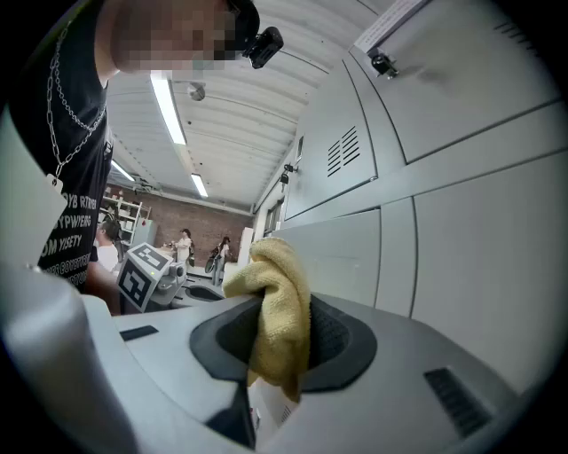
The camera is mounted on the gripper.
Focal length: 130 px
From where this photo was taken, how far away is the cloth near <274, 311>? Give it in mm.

About 77 mm.

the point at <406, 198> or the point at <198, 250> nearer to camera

The point at <406, 198>, by the look of it.

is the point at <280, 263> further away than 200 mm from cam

No

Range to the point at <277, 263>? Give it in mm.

Close to 91 mm.

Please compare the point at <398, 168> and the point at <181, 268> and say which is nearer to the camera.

the point at <398, 168>

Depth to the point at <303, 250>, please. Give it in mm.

Somewhere near 209 mm.

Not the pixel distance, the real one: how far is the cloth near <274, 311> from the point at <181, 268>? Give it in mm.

Estimated: 229 mm.

